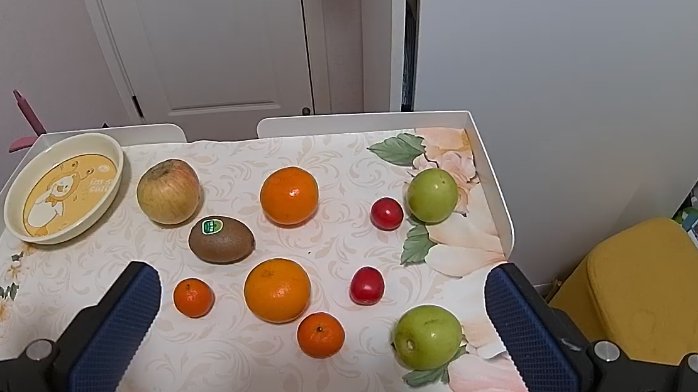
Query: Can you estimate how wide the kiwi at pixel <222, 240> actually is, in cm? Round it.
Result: 5 cm
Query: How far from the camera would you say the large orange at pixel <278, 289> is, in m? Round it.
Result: 0.30 m
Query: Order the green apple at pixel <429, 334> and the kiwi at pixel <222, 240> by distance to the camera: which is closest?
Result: the green apple
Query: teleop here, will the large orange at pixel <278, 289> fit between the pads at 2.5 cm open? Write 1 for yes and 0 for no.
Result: 0
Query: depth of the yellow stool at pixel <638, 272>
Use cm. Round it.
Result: 60 cm
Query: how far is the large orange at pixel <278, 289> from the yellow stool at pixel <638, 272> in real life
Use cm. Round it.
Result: 80 cm
